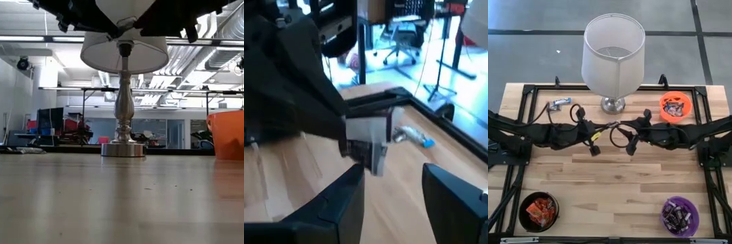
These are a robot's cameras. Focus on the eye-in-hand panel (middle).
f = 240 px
forward reach from the gripper tips to the candy at column 369, row 143 - 1.6 cm.
left or right from the gripper to the candy at column 369, row 143 - Left.
